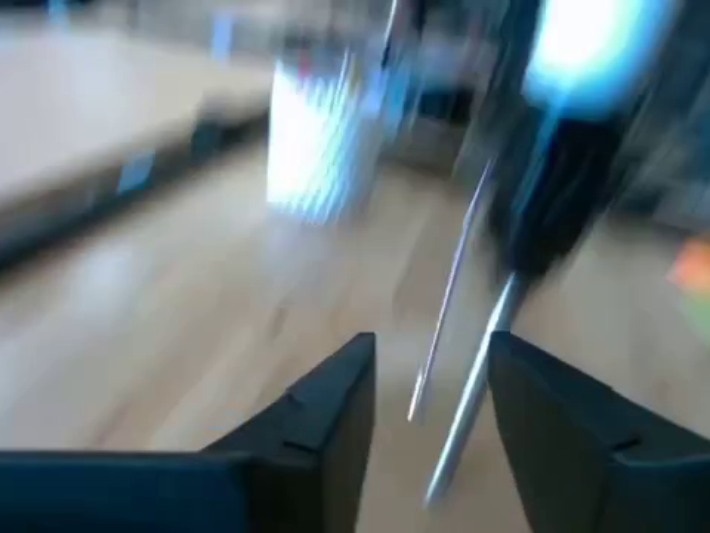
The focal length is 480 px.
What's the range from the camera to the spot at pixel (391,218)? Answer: 52.0 cm
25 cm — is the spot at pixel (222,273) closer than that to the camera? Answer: no
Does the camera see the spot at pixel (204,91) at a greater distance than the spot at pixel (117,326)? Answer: yes
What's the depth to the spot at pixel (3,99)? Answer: 73.7 cm
